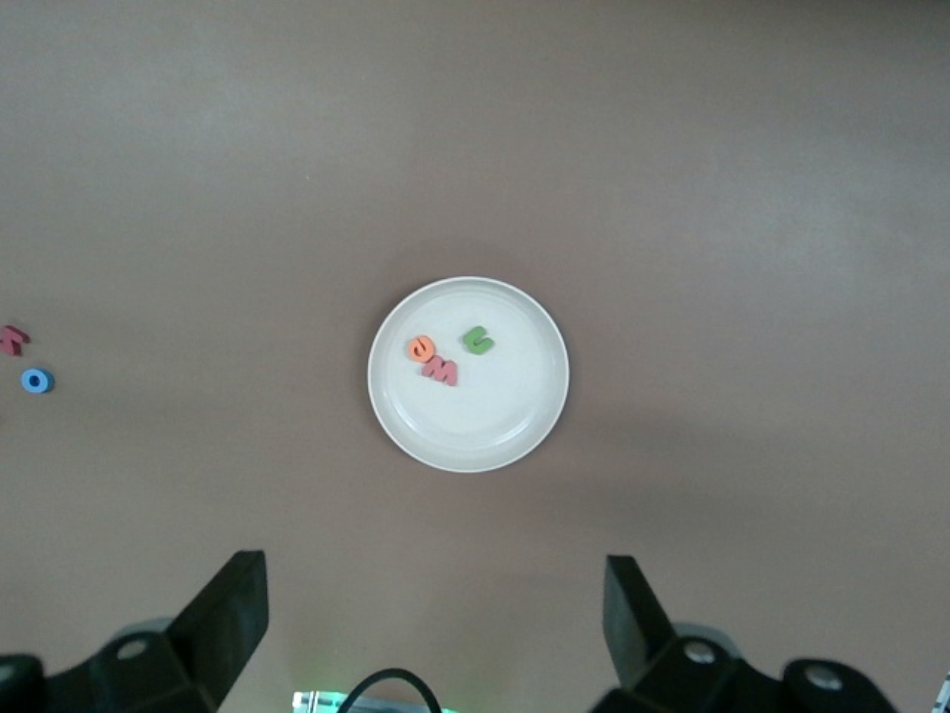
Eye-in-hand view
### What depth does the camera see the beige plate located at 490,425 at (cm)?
around 59.8 centimeters

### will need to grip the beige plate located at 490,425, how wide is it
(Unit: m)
around 0.199 meters

